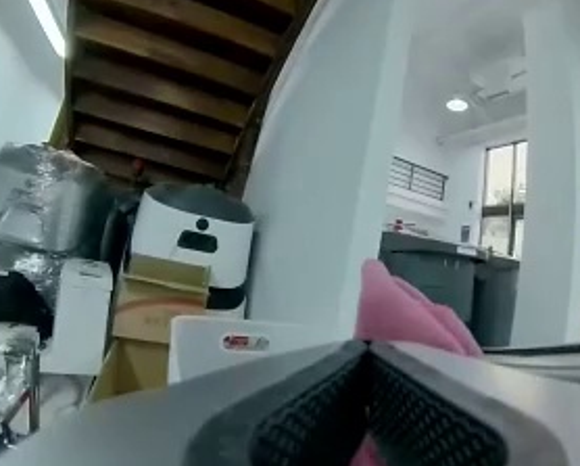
In terms of distance to the camera, between the small red label near column 251, row 339 and the spot at pixel column 232, row 63 the larger belongs to the spot at pixel column 232, row 63.
The camera is separated from the spot at pixel column 508, row 159 by 614 cm.
From the lens, the spot at pixel column 368, row 21 is about 100 cm away.
The camera is separated from the spot at pixel column 126, row 283 by 107 cm.
Measured from the camera, the closer of the spot at pixel column 188, row 241 and the spot at pixel column 432, row 138 is the spot at pixel column 188, row 241.
